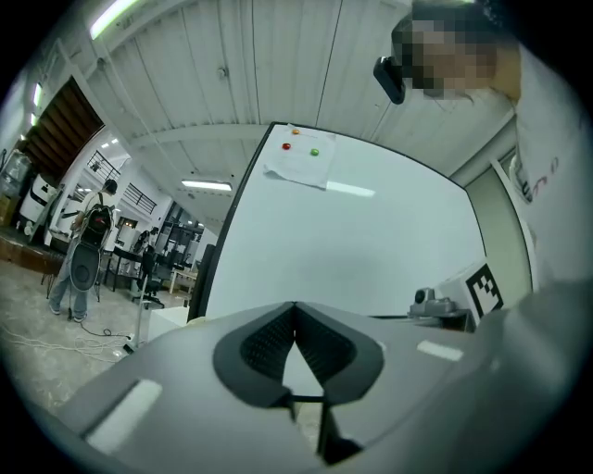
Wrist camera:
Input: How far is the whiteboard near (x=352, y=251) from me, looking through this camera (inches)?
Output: roughly 12.3 in
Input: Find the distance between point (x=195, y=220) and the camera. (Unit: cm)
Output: roughly 386.0 cm
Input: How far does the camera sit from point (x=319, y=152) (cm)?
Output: roughly 40.9 cm
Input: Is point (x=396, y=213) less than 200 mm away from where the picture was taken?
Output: no
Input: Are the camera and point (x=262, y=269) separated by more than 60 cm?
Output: no
